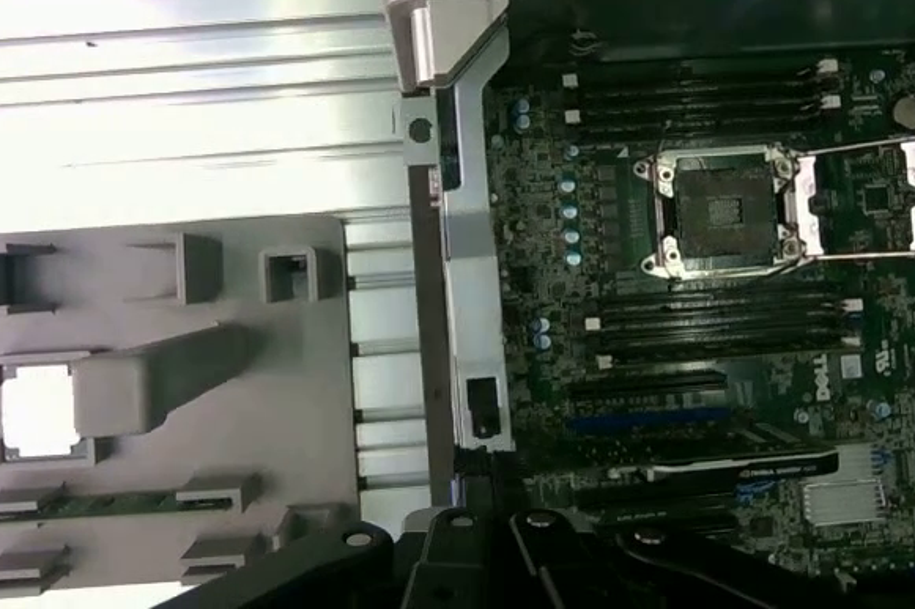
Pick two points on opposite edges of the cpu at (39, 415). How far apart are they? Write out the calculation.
Actual size: about 5.1 cm
Opposite edges: (37, 365), (41, 456)
Apparent size = sqrt((41 - 37)^2 + (456 - 365)^2) = 91 px
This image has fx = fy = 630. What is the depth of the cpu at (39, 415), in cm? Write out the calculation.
Distance = focal length * actual size / apparent size = 630 * 5.1 / 91 = 35.3 cm
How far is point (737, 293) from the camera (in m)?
0.358
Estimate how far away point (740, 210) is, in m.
0.359
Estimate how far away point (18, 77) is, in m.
0.373
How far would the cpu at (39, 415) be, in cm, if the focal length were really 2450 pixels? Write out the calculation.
Distance = focal length * actual size / apparent size = 2450 * 5.1 / 91 = 137.3 cm
